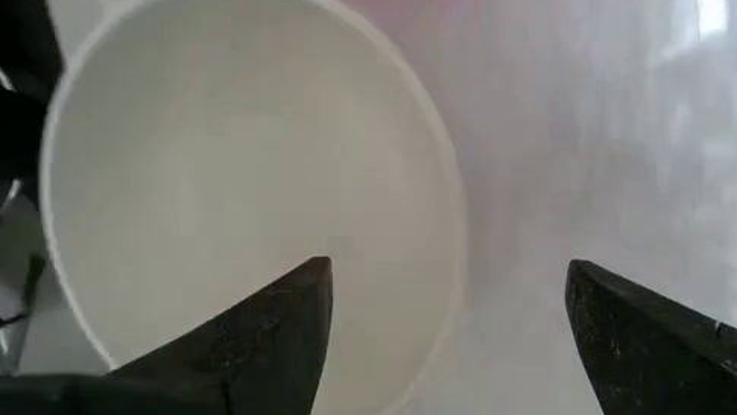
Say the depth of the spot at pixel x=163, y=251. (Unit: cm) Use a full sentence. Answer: The depth of the spot at pixel x=163, y=251 is 21.0 cm.
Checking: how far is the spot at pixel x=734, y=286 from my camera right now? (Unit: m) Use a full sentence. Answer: In this image, the depth of the spot at pixel x=734, y=286 is roughly 0.174 m.
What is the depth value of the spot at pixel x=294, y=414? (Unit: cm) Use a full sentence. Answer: Measured from the camera, the spot at pixel x=294, y=414 is 8.3 cm away.
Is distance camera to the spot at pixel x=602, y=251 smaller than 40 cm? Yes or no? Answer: Yes.
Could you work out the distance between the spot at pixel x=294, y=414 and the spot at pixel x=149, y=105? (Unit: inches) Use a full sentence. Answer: Between the spot at pixel x=294, y=414 and the spot at pixel x=149, y=105, the distance is 5.6 in.
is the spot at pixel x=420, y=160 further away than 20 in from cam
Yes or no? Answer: No.
